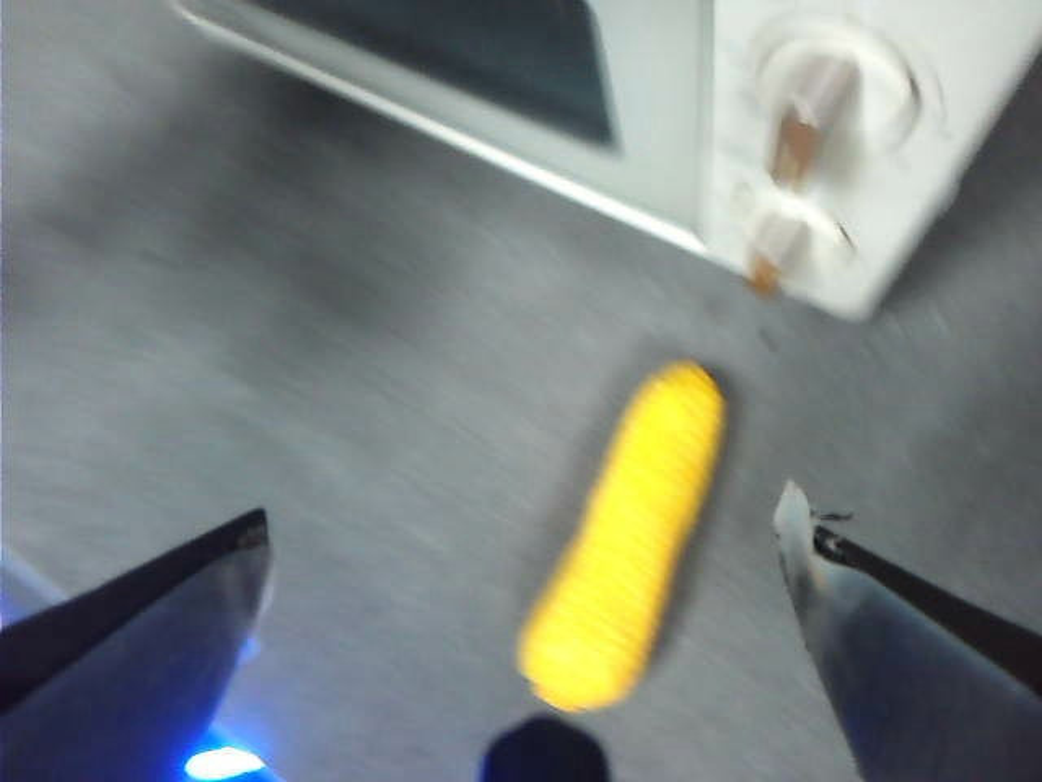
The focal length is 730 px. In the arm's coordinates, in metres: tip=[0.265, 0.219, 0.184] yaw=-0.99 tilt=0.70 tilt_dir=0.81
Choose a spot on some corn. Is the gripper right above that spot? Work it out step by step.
Corn: at (627, 540)
Going straight down, the gripper lands at: (603, 577)
Gap right in the image ≈ 0.009 m
Gap up in the image ≈ 0.013 m
Image right, in the arm's axes = (cos(yaw), sin(yaw)) = (cos(-0.99), sin(-0.99)) = (0.549, -0.836)
Image up, in the arm's axes = (-sin(yaw), cos(yaw)) = (0.836, 0.549)
Move = gap right * image right + gap up * image up = 0.009 * (0.549, -0.836) + 0.013 * (0.836, 0.549) = (0.016, 0.000) m
Goal = tip + move = (0.265, 0.219) + (0.016, 0.000) = (0.281, 0.219) m
Length of the move = sqrt(0.016^2 + 0.000^2) = 0.016 m
Lined up (within 0.02 m)? 0.016 < 0.02, so yes
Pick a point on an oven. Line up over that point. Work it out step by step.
Oven: at (782, 98)
Going straight down, the gripper lands at: (603, 577)
Gap right in the image ≈ 0.051 m
Gap up in the image ≈ 0.091 m
Image right, in the arm's axes = (cos(yaw), sin(yaw)) = (cos(-0.99), sin(-0.99)) = (0.549, -0.836)
Image up, in the arm's axes = (-sin(yaw), cos(yaw)) = (0.836, 0.549)
Move = gap right * image right + gap up * image up = 0.051 * (0.549, -0.836) + 0.091 * (0.836, 0.549) = (0.104, 0.007) m
Goal = tip + move = (0.265, 0.219) + (0.104, 0.007) = (0.369, 0.226) m
Length of the move = sqrt(0.104^2 + 0.007^2) = 0.104 m
Lined up to begin with (within 0.02 m)? 0.104 >= 0.02, so no
